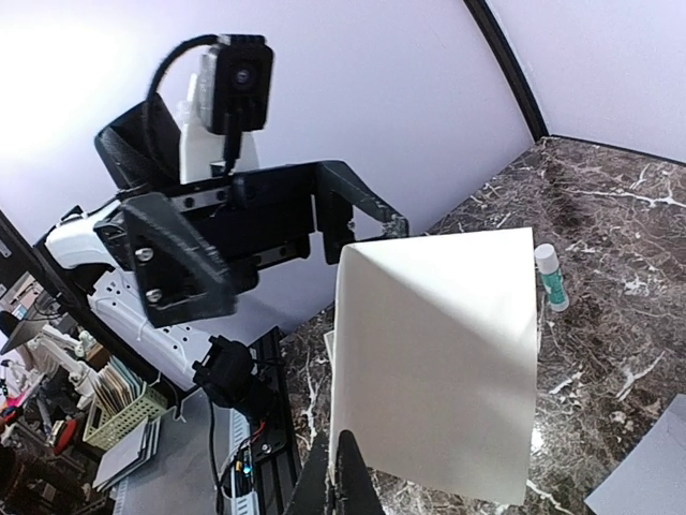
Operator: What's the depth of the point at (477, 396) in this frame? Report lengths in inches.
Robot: roughly 5.1 in
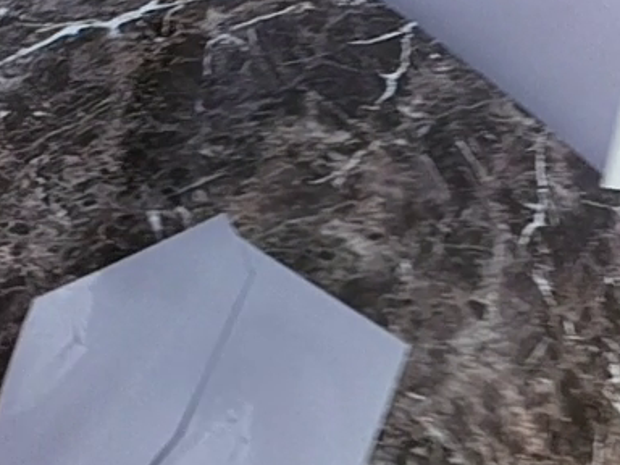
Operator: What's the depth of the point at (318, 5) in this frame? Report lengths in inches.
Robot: roughly 19.0 in
